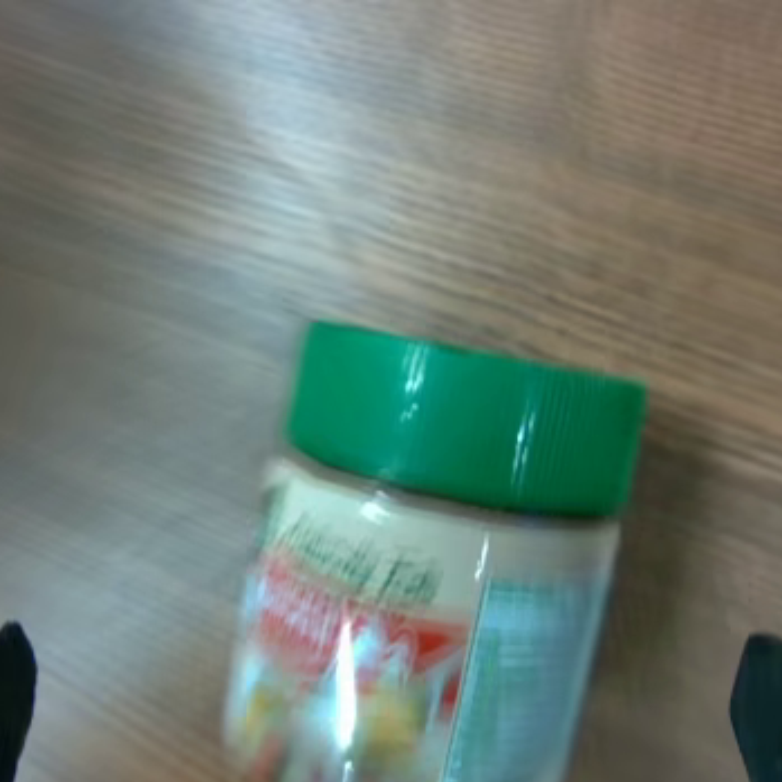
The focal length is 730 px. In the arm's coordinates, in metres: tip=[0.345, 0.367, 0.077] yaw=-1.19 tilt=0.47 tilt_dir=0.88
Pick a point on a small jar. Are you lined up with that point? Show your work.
Small jar: at (447, 482)
Spot straight below the gripper: (417, 613)
Offset right in the picture ≈ 0.005 m
Offset up in the picture ≈ 0.021 m
Picture right, in the arm's axes = (cos(yaw), sin(yaw)) = (cos(-1.19), sin(-1.19)) = (0.372, -0.928)
Picture up, in the arm's axes = (-sin(yaw), cos(yaw)) = (0.928, 0.372)
Move = offset right · picture right + offset up · picture up = 0.005 · (0.372, -0.928) + 0.021 · (0.928, 0.372) = (0.021, 0.003) m
New position = tip + move = (0.345, 0.367) + (0.021, 0.003) = (0.366, 0.370) m
Length of the move = √(0.021² + 0.003²) = 0.021 m
Lined up (within 0.02 m)? 0.021 ≥ 0.02, so no
